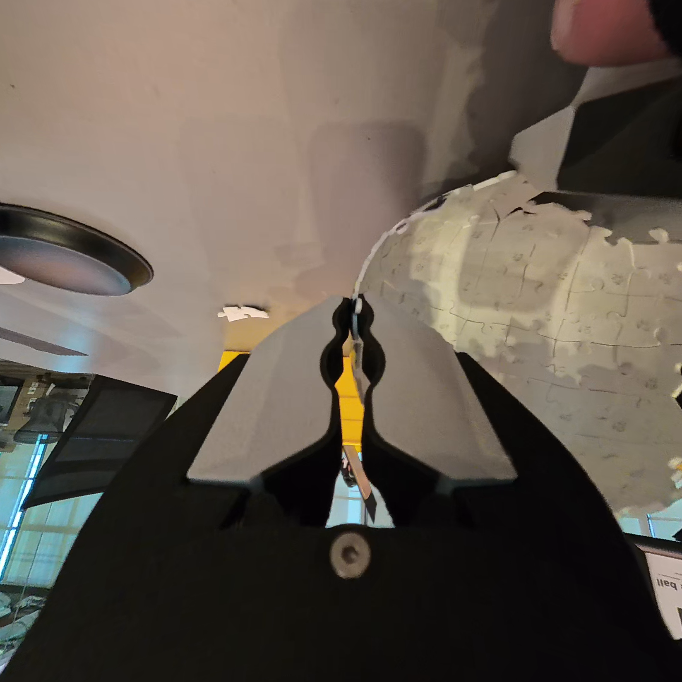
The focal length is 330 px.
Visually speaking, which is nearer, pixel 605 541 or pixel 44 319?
pixel 605 541

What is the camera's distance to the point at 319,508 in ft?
0.53

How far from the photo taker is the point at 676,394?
122 millimetres

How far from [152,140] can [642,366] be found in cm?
21.6

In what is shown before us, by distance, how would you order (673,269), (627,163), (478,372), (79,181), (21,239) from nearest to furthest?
(627,163) → (478,372) → (673,269) → (79,181) → (21,239)

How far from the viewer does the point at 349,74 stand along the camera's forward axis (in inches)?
3.76

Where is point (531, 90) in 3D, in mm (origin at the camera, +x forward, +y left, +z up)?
(95, -58, 77)

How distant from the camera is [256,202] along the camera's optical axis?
0.504 ft

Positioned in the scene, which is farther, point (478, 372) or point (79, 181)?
point (79, 181)

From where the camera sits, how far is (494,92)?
9.7 cm

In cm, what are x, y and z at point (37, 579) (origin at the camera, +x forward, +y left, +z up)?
(454.9, 381.8, -298.1)

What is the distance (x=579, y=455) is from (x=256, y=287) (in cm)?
21.0

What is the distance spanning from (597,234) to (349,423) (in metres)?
0.29

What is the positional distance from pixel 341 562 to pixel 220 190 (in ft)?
0.49

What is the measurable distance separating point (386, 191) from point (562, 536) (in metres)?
0.13

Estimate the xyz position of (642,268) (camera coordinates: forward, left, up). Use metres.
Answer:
(0.131, -0.125, 0.030)

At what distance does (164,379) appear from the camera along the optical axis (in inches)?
26.46

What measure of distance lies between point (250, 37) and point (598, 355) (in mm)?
183

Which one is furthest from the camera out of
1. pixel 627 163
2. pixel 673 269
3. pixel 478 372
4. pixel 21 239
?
pixel 21 239

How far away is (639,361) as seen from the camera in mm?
138

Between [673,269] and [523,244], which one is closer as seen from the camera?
[673,269]

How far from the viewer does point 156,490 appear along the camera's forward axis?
0.210 ft

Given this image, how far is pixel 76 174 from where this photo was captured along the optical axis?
145 millimetres
